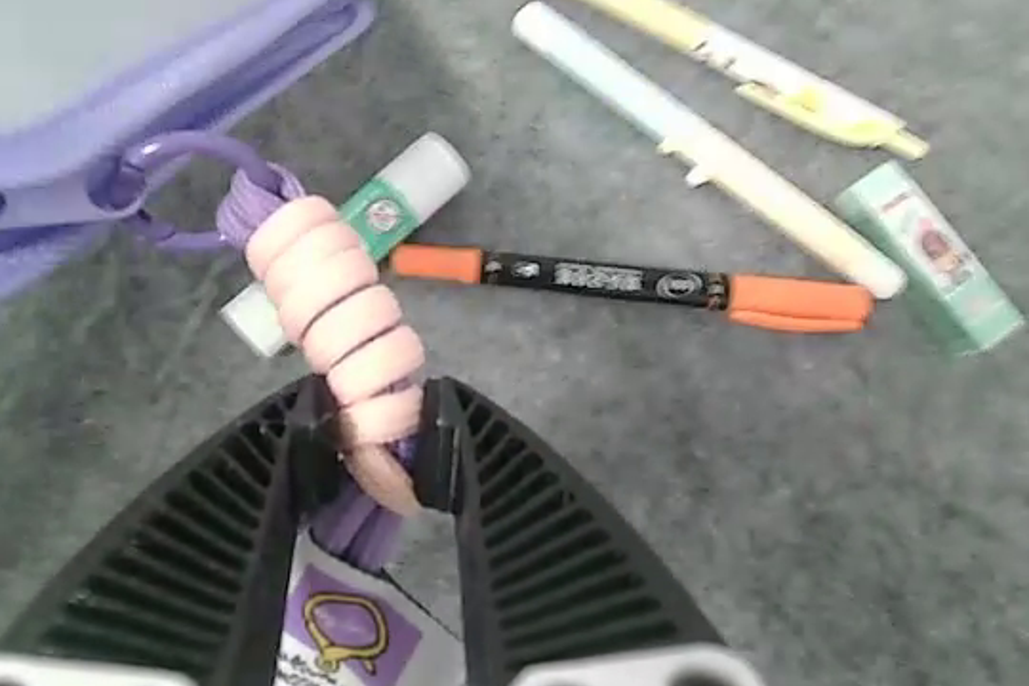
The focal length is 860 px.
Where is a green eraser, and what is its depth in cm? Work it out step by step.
Position in the image: (955, 294)
Edges: (862, 177), (993, 346)
Apparent span = sqrt((993 - 862)^2 + (346 - 177)^2) = 214 px
Real span ≈ 6.0 cm
Distance = focal length * real span / apparent span = 860 * 6.0 / 214 = 24.1 cm
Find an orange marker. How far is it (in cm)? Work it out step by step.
Position in the image: (782, 303)
Edges: (394, 267), (870, 312)
Apparent span = sqrt((870 - 394)^2 + (312 - 267)^2) = 478 px
Real span ≈ 14.0 cm
Distance = focal length * real span / apparent span = 860 * 14.0 / 478 = 25.2 cm
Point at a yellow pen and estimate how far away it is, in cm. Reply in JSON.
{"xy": [776, 84], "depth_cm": 27.3}
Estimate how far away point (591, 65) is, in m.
0.273
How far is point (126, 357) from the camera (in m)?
0.252
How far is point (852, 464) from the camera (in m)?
0.249
